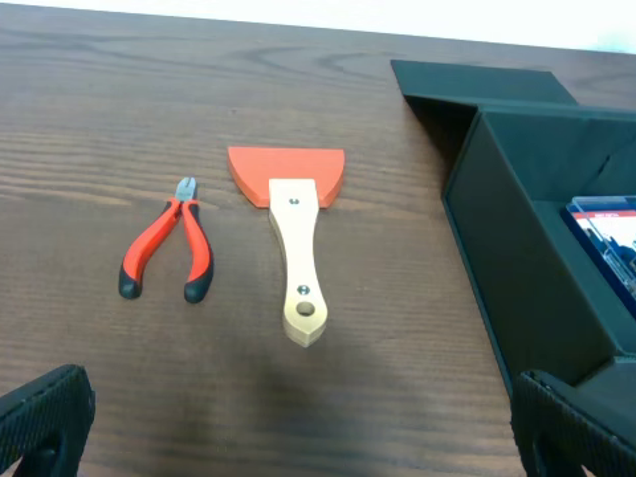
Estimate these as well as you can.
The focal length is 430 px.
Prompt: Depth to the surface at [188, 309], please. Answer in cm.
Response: approx. 25.2 cm

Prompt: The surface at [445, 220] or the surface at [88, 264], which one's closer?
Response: the surface at [88, 264]

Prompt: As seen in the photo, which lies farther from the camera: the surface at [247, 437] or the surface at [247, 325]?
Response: the surface at [247, 325]

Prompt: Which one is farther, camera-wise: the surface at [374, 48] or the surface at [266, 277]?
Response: the surface at [374, 48]

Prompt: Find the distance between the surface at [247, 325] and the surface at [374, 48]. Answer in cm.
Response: approx. 41.2 cm

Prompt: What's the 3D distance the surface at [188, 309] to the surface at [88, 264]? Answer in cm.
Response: approx. 7.4 cm

